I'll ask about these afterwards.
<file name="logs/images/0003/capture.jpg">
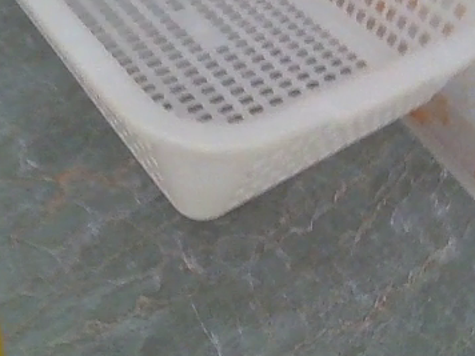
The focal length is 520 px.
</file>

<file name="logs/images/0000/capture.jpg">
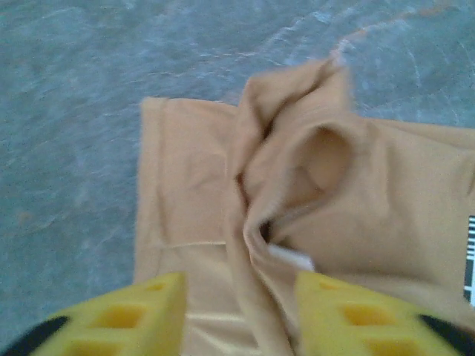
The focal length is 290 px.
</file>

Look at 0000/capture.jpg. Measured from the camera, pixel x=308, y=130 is 0.171 m away.
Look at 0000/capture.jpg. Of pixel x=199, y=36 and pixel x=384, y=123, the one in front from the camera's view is pixel x=384, y=123.
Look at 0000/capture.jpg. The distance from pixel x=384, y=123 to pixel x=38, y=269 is 0.324 m.
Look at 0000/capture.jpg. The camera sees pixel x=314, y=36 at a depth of 0.201 m.
